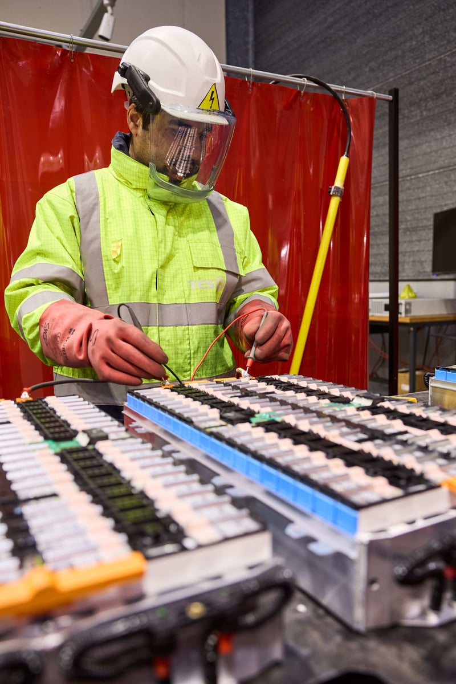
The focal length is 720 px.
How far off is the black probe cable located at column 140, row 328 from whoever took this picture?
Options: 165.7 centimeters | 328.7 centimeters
165.7 centimeters
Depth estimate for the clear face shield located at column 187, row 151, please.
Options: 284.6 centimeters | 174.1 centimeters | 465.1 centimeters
174.1 centimeters
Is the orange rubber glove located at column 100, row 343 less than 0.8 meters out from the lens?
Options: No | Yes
No
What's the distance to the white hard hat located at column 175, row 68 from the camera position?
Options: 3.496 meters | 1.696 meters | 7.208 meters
1.696 meters
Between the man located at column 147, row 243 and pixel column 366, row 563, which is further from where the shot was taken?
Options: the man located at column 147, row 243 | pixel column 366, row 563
the man located at column 147, row 243
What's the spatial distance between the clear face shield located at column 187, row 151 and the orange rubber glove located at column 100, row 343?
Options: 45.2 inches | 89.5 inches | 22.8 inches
22.8 inches
